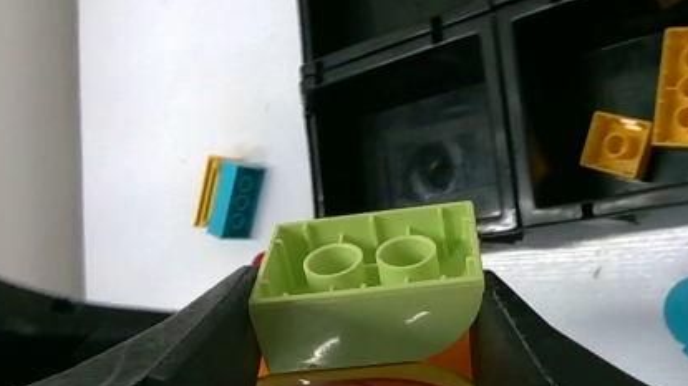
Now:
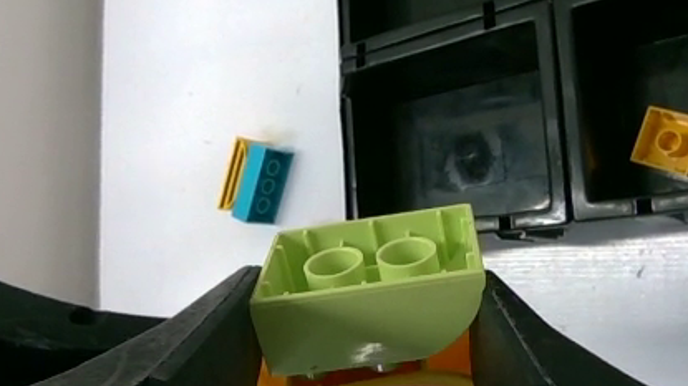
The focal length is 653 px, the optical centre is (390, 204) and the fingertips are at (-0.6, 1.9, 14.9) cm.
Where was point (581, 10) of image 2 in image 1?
[521, 23]
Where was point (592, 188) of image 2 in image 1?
[538, 194]
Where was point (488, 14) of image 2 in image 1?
[435, 29]
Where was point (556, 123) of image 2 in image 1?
[503, 132]
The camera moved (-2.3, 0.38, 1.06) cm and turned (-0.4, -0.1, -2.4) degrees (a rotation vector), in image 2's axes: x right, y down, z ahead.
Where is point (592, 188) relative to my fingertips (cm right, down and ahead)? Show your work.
Match in image 1: (538, 194)
Lens distortion: small
Without the rotation = (538, 194) rotated by (0.4, 0.1, 2.4) degrees = (540, 196)
Parallax in x = 540 - 592 = -52 px
Pixels from centre = 540 - 390 = 150 px
Depth = (focal length * move right - pixels from centre * move ahead) / parallax = (653 * (-2.3) - 150 * 1.06) / (-52) = (-1501.9 - 159) / (-52) = -1660.9 / (-52) = 31.9 cm
Right of the camera = (x - centre x) * depth / focal length = (592 - 390) * 31.9 / 653 = 9.9 cm
Down from the camera = (y - centre y) * depth / focal length = (188 - 204) * 31.9 / 653 = -0.8 cm
Offset = (right, down, depth) - fingertips = (9.9, -0.8, 31.9) - (-0.6, 1.9, 14.9) = (10.5, -2.7, 17.0) cm
Is that point where the fingertips would close? no
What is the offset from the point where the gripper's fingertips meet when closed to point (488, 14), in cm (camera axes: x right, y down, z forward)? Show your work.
Match in image 1: (435, 29)
Lens distortion: small
Without the rotation = (435, 29) rotated by (0.4, 0.1, 2.4) degrees = (444, 26)
Parallax in x = 444 - 488 = -44 px
Pixels from centre = 444 - 390 = 54 px
Depth = (focal length * move right - pixels from centre * move ahead) / parallax = (653 * (-2.3) - 54 * 1.06) / (-44) = (-1501.9 - 57.24) / (-44) = -1559.14 / (-44) = 35.4 cm
Right of the camera = (x - centre x) * depth / focal length = (488 - 390) * 35.4 / 653 = 5.3 cm
Down from the camera = (y - centre y) * depth / focal length = (14 - 204) * 35.4 / 653 = -10.3 cm
Offset = (right, down, depth) - fingertips = (5.3, -10.3, 35.4) - (-0.6, 1.9, 14.9) = (5.9, -12.2, 20.5) cm
Is that point where the fingertips would close? no
